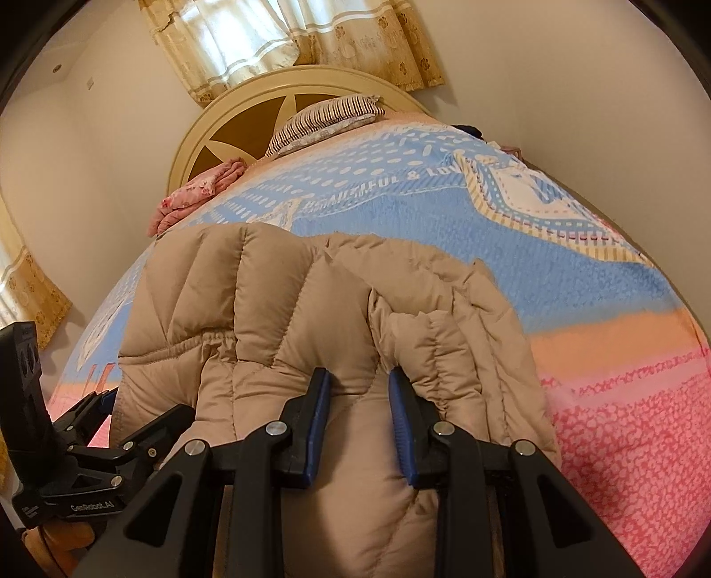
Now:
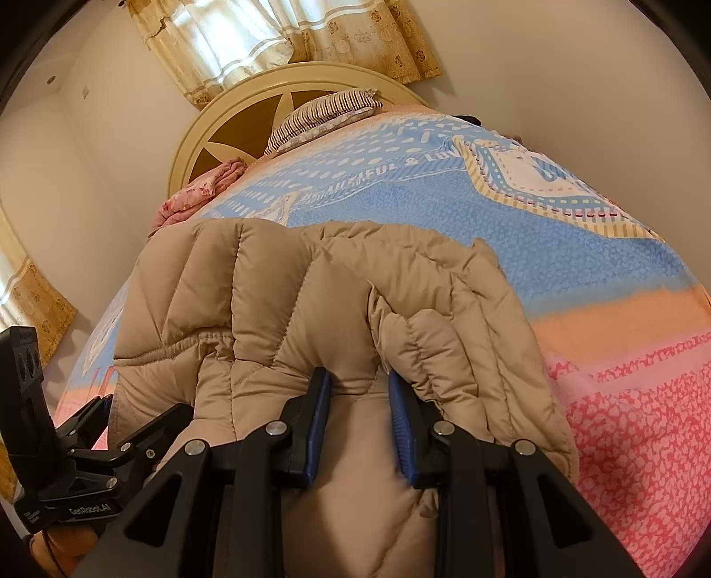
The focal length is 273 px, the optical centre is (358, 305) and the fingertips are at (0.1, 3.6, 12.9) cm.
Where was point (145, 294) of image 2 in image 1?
[152, 295]
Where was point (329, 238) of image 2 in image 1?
[334, 247]
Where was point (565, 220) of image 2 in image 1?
[558, 242]
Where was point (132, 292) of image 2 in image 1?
[139, 294]
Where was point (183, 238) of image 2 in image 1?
[189, 243]
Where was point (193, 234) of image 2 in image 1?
[199, 238]
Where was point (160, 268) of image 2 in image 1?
[167, 271]
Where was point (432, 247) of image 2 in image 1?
[433, 262]
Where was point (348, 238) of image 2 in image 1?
[353, 249]
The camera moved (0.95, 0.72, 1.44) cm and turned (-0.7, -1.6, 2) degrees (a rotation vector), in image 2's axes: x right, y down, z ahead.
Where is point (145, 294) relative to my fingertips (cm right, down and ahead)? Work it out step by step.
Same point in image 1: (152, 295)
Lens distortion: too large to triangulate
Estimated depth ≈ 13.5 cm
Right of the camera ≈ -13.7 cm
Down from the camera ≈ -0.7 cm
Offset = (right, down, depth) - fingertips = (-13.7, -0.7, 13.5) - (0.1, 3.6, 12.9) = (-13.8, -4.3, 0.6) cm
Between the fingers? no
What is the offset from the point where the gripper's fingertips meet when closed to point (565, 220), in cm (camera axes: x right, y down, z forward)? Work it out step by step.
Same point in image 1: (558, 242)
Lens distortion: too large to triangulate
Estimated depth ≈ 18.3 cm
Right of the camera ≈ 18.4 cm
Down from the camera ≈ -7.6 cm
Offset = (right, down, depth) - fingertips = (18.4, -7.6, 18.3) - (0.1, 3.6, 12.9) = (18.3, -11.2, 5.4) cm
Between the fingers? no
